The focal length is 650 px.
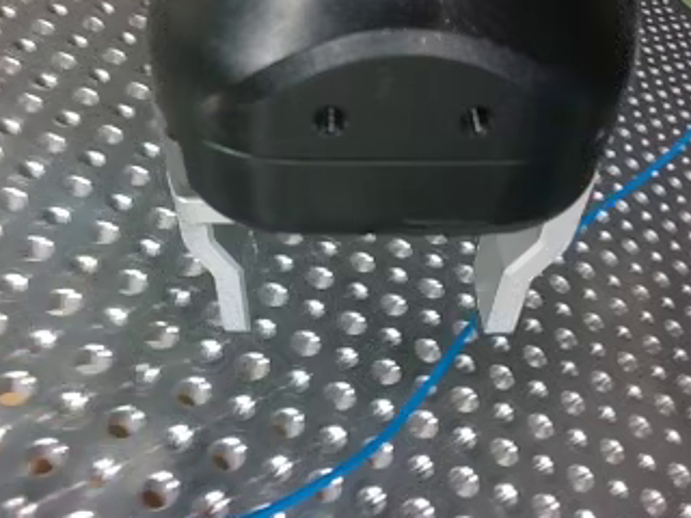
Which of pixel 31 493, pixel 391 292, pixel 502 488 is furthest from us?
pixel 391 292

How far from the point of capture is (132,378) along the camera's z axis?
0.574ft

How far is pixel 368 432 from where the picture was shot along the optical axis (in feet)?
0.63

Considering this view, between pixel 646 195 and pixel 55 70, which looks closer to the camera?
pixel 55 70

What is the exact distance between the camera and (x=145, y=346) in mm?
182

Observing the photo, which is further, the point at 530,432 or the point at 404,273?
the point at 404,273

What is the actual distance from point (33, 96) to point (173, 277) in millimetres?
87

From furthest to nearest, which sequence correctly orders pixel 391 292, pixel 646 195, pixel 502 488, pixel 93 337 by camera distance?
pixel 646 195, pixel 391 292, pixel 502 488, pixel 93 337

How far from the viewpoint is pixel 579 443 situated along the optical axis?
0.737 feet

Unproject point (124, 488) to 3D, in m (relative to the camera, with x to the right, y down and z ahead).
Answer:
(-0.054, 0.056, 0.156)

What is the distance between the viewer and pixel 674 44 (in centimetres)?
50.5

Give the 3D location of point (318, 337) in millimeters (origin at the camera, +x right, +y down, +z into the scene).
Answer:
(-9, 25, 208)

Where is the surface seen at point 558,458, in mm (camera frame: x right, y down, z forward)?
(69, 65, 215)

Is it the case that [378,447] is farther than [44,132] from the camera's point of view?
No

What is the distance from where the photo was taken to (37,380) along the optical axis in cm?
16.4

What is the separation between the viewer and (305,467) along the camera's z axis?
0.585 ft

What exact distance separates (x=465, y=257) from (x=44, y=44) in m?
0.18

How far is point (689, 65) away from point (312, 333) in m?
0.41

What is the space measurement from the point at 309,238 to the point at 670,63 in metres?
0.37

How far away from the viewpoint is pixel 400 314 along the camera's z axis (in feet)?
0.75

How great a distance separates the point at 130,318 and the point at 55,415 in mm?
35

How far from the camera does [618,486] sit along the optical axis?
0.22 meters

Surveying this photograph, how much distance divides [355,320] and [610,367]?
10.5 centimetres
